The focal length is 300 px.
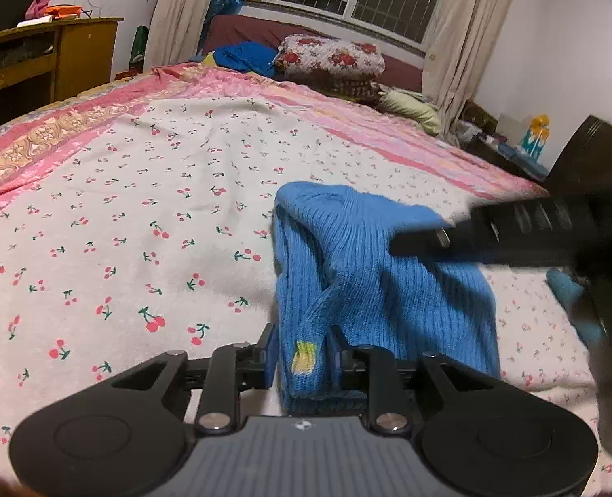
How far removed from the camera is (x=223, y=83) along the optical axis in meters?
0.799

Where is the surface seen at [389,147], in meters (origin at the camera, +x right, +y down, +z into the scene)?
(0.199, -0.242, 0.673)

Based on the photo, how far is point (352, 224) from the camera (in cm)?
19.4

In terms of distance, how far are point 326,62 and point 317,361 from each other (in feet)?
5.468

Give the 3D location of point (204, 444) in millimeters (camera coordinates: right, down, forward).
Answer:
(-21, 40, 49)

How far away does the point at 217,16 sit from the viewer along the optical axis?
5.427 ft

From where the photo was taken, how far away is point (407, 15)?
1764 millimetres

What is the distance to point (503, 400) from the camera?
0.058 meters

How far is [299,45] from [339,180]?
4.741 feet

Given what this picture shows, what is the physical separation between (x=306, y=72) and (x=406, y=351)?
164.2 centimetres

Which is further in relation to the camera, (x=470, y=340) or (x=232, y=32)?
(x=232, y=32)

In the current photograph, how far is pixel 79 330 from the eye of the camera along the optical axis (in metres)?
0.140

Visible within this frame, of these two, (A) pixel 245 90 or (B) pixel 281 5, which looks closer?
(A) pixel 245 90

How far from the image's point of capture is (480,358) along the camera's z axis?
160mm

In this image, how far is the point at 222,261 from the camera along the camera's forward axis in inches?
8.30

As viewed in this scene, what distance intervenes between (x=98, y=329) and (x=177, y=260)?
7.9cm

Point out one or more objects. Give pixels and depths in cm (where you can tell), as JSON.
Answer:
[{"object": "small yellow embroidered motif", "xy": [305, 359], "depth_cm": 14.0}, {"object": "wooden desk", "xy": [58, 58]}, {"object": "bed", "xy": [138, 224], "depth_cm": 21.6}]

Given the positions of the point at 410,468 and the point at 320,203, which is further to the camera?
the point at 320,203
